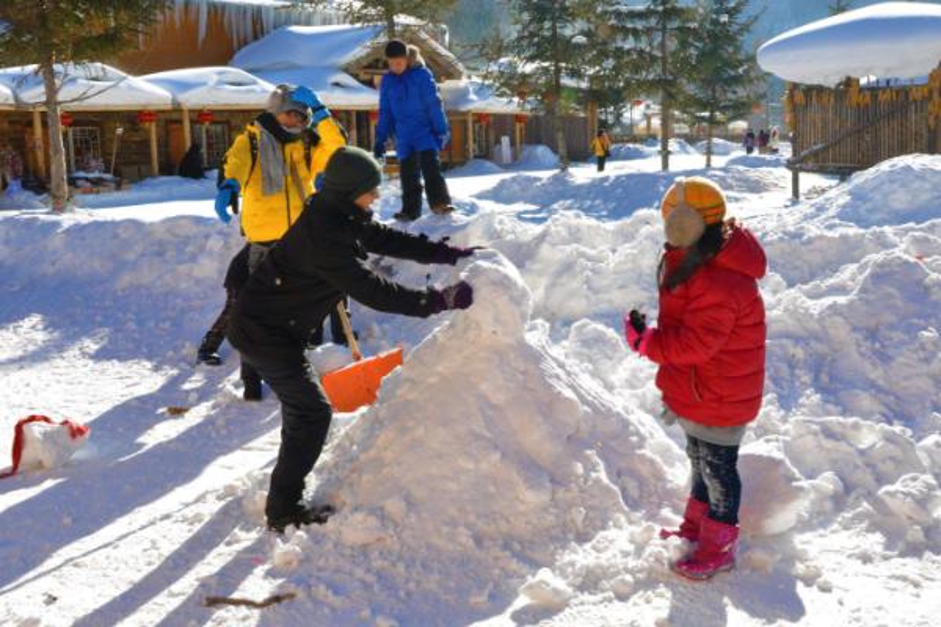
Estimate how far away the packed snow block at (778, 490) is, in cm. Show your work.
Opposite edges: (767, 444), (767, 536)
Real span ≈ 34.7 cm
Span in the image = 536 - 444 = 92 px
Focal length ≈ 950 px
Distance from the camera = focal length · real span / span in the image = 950 · 34.7 / 92 = 358.3 cm
